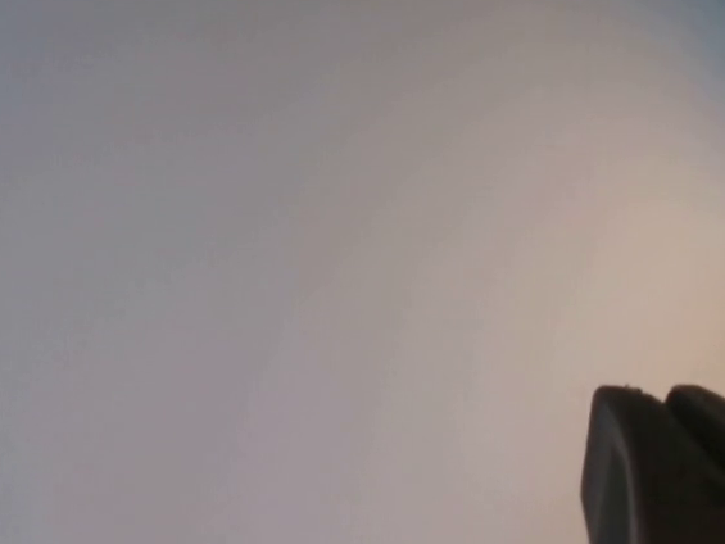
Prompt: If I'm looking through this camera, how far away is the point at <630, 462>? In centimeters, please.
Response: 9 cm

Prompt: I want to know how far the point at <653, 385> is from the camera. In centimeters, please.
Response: 51 cm

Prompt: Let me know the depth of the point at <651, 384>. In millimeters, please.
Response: 507 mm

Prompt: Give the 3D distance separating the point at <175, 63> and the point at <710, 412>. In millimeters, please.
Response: 375 mm

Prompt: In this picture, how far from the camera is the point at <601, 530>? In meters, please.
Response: 0.10 m

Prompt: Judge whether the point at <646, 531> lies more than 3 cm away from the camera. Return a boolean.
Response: True

